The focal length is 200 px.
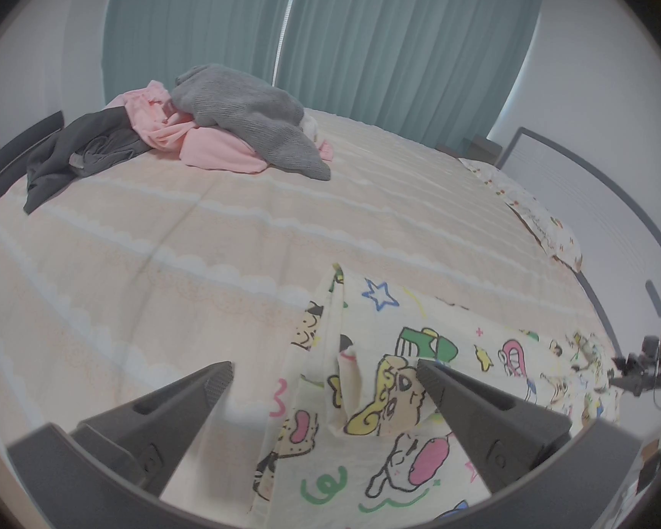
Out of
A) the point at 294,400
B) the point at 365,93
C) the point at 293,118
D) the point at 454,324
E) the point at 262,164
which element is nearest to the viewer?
the point at 294,400

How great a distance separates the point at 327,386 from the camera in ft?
0.291

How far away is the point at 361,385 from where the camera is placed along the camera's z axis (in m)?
0.080

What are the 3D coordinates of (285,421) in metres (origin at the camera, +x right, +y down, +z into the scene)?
(-0.021, 0.073, 0.076)

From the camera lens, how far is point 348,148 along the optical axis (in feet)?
1.418

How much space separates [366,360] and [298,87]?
5.094 feet

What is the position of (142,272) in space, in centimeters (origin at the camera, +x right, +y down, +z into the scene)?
(-13.7, 0.5, 10.9)

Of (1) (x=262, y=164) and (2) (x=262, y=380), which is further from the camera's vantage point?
(1) (x=262, y=164)

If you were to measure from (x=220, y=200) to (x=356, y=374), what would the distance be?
0.202m

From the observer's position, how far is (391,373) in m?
0.088

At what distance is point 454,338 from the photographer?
12.4 cm

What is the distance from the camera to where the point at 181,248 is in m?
0.134

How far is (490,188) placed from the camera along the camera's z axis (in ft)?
2.361

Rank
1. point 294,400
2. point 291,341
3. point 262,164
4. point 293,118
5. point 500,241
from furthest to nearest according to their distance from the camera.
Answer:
1. point 500,241
2. point 293,118
3. point 262,164
4. point 291,341
5. point 294,400

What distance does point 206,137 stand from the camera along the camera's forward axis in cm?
20.6

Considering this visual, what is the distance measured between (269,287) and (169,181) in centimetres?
20.5

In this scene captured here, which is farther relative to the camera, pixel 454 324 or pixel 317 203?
pixel 317 203

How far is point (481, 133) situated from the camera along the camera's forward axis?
119.9 cm

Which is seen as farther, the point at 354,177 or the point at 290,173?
the point at 354,177

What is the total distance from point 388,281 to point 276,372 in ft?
0.379

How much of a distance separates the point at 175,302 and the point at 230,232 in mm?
76

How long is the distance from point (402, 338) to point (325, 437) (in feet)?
0.231

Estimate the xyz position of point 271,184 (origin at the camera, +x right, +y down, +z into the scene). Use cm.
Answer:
(-7.3, -9.9, 23.0)
